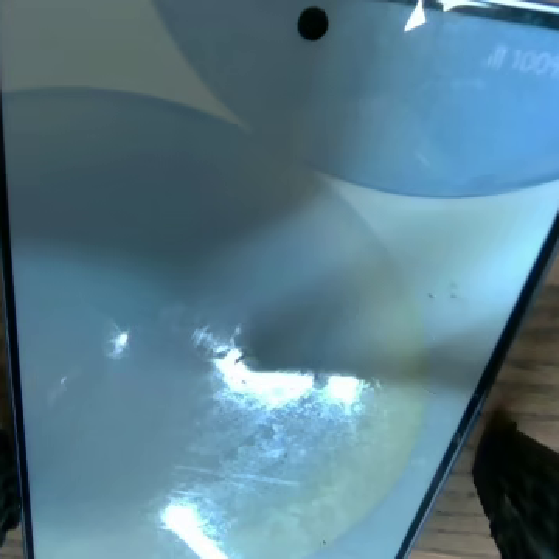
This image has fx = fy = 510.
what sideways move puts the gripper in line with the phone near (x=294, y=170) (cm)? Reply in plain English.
To line the gripper up with the phone, it needs to move 0.8 centimeters right.

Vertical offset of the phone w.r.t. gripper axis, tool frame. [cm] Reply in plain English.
The vertical component of the phone's offset from the gripper axis, in the wrist image, is 5.6 centimeters up.

